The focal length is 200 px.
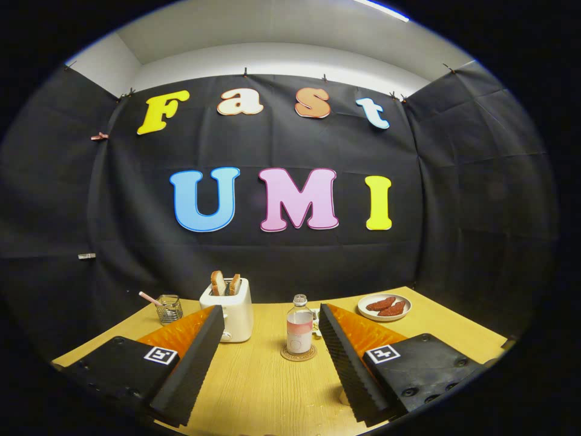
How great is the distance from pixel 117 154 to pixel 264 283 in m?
1.04

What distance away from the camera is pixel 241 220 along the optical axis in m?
0.78

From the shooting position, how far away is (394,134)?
102.3cm

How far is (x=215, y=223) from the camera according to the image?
761 mm

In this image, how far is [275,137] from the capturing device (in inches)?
32.96

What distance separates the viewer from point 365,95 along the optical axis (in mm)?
1006

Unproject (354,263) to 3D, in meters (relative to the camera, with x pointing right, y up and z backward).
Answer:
(0.313, -0.248, -0.898)

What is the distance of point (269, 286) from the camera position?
0.80 m

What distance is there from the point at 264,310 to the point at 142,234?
0.63 meters

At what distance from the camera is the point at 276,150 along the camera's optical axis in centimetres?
83.4

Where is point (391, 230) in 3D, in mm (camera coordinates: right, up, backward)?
(541, -70, -966)

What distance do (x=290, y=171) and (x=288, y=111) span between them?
14.91 inches

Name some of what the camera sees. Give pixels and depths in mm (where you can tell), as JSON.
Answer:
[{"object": "plate", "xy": [384, 307], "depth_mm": 591}, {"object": "white toaster", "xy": [231, 309], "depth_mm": 416}, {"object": "capped juice bottle", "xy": [299, 327], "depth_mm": 371}, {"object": "glass", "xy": [169, 309]}, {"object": "wooden table", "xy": [258, 387]}, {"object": "round coaster", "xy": [300, 356], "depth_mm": 363}]

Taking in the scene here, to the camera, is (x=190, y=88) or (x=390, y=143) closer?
(x=190, y=88)

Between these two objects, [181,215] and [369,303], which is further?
[181,215]

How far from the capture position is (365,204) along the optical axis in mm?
927

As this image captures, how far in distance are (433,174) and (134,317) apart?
5.578 ft
